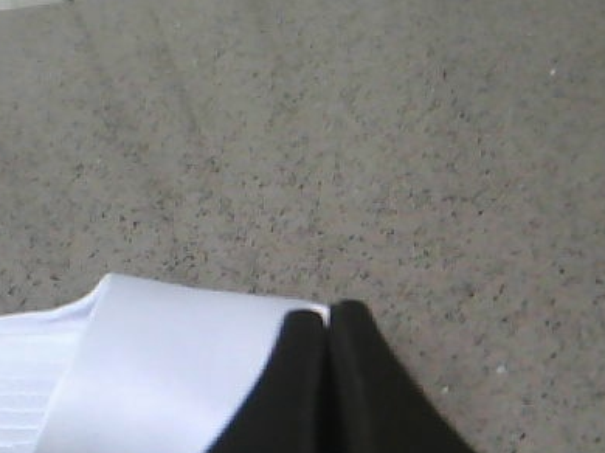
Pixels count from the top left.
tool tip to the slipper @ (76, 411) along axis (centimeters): 13.2
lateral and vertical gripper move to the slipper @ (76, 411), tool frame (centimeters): 9.1 to the left; 11.5 down
